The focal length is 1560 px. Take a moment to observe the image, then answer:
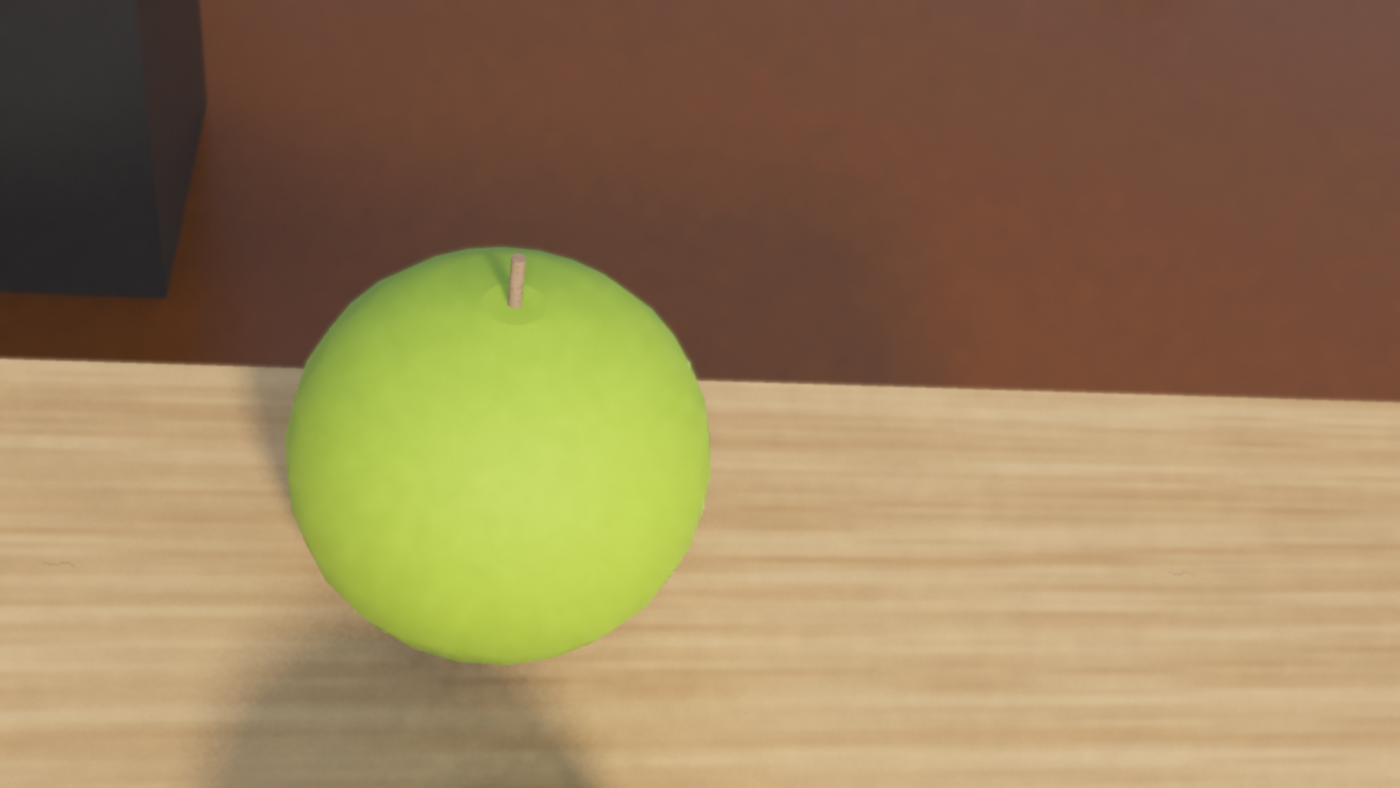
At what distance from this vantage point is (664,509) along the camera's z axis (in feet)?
0.905

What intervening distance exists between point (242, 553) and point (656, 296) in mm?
1314

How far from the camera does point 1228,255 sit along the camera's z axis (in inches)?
72.46

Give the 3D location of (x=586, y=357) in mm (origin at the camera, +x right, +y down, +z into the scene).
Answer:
(-20, -6, 270)

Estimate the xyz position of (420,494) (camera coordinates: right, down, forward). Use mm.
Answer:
(-47, 17, 260)

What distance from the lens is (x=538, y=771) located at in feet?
0.953

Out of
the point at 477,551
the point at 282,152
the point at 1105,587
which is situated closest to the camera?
the point at 477,551

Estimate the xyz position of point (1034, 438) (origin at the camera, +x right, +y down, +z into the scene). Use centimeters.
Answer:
(8.2, 1.1, 38.1)

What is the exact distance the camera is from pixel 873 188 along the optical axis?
1.836m

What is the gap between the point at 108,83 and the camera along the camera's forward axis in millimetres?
1344

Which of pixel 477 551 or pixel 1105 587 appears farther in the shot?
pixel 1105 587

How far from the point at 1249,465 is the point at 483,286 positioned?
20.8 cm

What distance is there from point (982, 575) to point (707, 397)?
0.078 meters

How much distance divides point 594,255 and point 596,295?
138.7cm

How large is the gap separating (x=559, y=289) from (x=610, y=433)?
3.1 cm

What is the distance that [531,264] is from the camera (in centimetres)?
28.6

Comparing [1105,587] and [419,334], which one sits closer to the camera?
[419,334]

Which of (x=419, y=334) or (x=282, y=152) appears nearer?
(x=419, y=334)

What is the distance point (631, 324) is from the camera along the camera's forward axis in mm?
282

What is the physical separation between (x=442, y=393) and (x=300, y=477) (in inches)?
1.36

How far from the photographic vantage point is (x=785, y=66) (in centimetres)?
201.8

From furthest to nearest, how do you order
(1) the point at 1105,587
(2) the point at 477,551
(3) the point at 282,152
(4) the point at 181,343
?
(3) the point at 282,152
(4) the point at 181,343
(1) the point at 1105,587
(2) the point at 477,551

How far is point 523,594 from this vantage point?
0.267 metres
